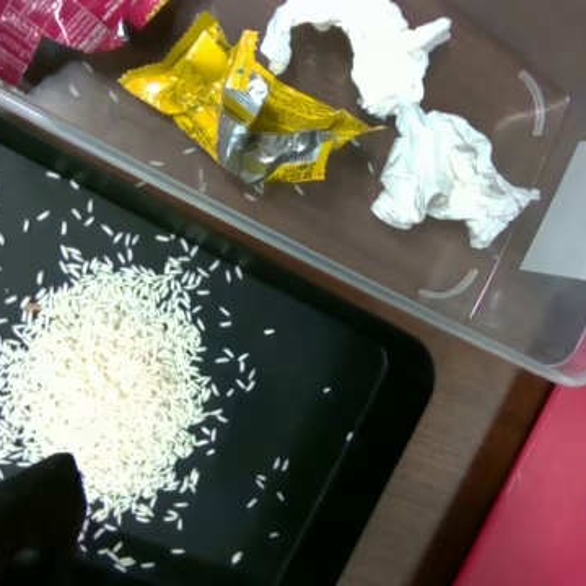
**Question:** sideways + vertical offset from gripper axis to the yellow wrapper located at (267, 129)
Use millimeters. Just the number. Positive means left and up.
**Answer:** 34, 34

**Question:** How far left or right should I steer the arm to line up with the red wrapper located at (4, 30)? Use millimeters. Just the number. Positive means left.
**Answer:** 139

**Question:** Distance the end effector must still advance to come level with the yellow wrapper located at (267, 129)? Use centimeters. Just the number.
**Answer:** 17.9

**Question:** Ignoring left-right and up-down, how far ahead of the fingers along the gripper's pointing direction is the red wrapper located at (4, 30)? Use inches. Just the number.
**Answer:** 6.7

